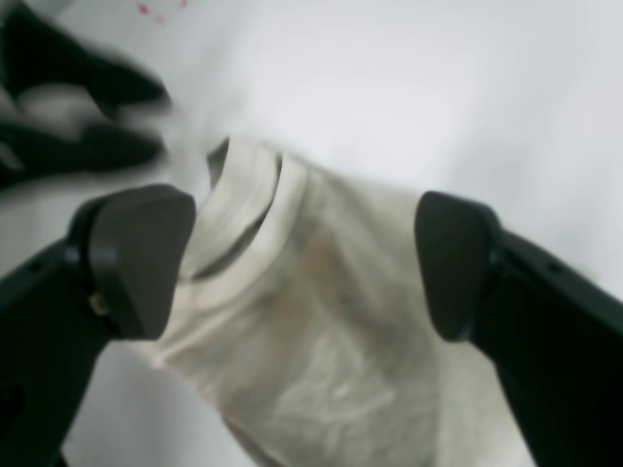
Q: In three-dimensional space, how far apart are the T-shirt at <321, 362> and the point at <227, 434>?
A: 8.5 cm.
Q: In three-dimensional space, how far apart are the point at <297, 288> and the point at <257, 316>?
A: 3.6 cm.
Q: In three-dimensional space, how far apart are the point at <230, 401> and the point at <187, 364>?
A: 4.3 cm.
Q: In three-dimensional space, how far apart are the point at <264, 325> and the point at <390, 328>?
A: 9.1 cm.
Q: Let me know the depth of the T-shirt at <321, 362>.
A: 24.7 cm.
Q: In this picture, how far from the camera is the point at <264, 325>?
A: 26.3 cm.
